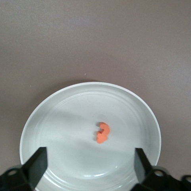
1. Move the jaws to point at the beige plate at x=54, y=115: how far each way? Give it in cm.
5.7 cm left / 2.6 cm up
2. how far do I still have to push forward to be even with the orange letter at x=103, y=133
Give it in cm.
6.5 cm
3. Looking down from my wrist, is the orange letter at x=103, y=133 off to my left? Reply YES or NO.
NO
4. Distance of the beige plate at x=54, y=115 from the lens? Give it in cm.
21.6 cm
